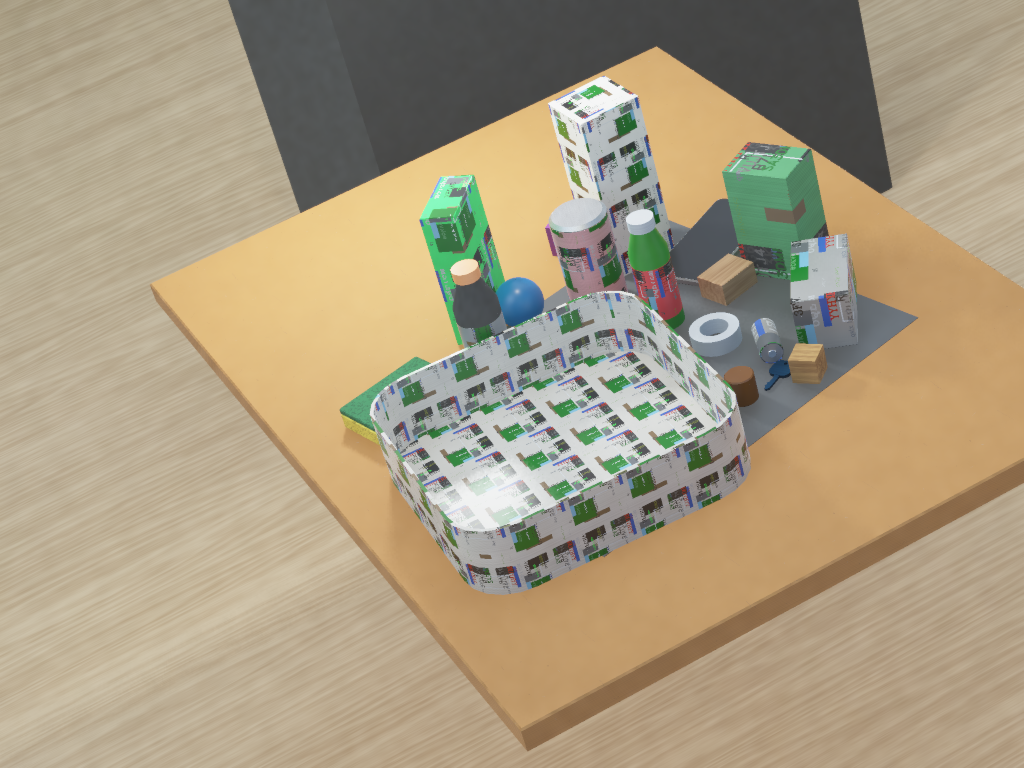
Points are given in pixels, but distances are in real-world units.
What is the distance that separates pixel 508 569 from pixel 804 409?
371 millimetres

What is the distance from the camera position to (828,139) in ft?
13.41

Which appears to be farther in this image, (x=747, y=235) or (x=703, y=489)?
(x=747, y=235)

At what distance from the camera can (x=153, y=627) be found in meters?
3.72

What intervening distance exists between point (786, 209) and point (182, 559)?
1414mm

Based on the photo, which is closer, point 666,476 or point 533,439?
point 666,476

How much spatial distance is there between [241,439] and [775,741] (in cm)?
119.4

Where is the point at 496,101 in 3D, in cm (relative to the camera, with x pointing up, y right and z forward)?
(41.9, -2.3, 377.8)

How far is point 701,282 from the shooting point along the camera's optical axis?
2817mm

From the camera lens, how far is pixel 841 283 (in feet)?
8.76

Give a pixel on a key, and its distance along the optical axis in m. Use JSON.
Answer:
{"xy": [778, 373], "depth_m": 2.675}

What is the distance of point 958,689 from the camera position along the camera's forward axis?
3212 millimetres

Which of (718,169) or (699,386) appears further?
(718,169)

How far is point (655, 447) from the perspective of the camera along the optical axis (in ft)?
8.61

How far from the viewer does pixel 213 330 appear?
302.8 centimetres

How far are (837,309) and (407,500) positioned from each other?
1.614ft

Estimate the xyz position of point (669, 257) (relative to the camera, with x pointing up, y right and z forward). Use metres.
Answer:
(0.137, 0.171, 2.759)

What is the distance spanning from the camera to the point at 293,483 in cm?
392.5
